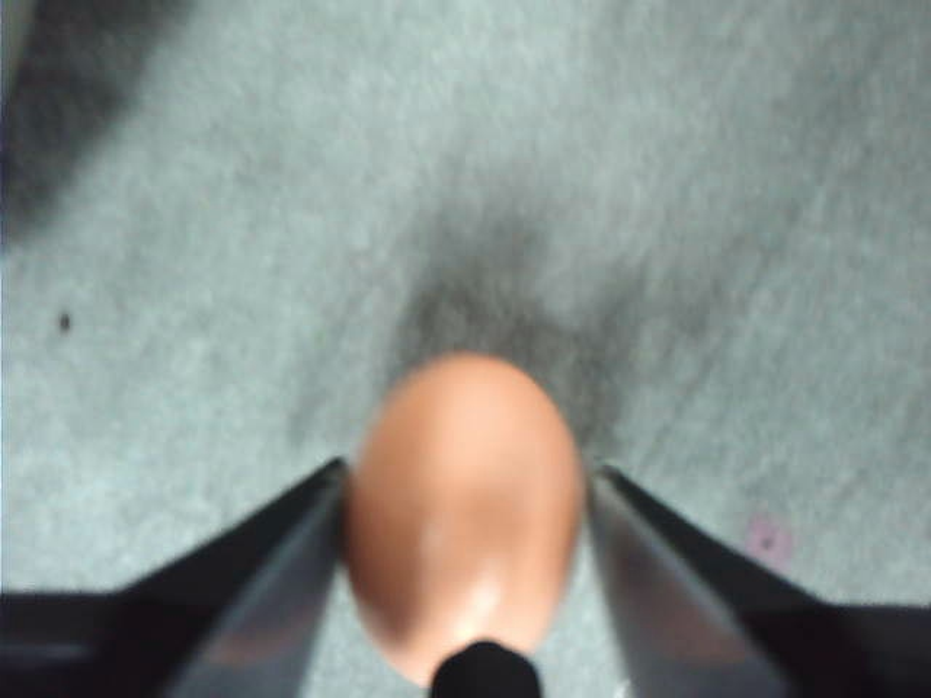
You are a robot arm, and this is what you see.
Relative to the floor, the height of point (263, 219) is 0 in.
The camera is 6 in above the floor.
